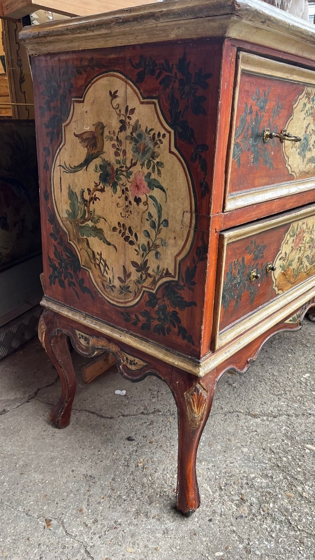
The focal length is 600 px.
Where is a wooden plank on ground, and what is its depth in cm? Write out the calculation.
Position in the image: (97, 367)
Opposite edges: (82, 378), (114, 355)
Span in the image = sqrt((114 - 82)^2 + (378 - 355)^2) = 39 px
True span ≈ 9.7 cm
Depth = focal length * true span / span in the image = 600 * 9.7 / 39 = 149.2 cm
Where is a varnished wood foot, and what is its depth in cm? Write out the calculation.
Position in the image: (190, 438)
Opposite edges: (185, 514), (194, 378)
Span in the image = sqrt((194 - 185)^2 + (514 - 378)^2) = 136 px
True span ≈ 23.8 cm
Depth = focal length * true span / span in the image = 600 * 23.8 / 136 = 105.0 cm
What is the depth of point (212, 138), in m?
0.87
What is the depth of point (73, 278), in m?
1.15
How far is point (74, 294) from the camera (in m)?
1.16
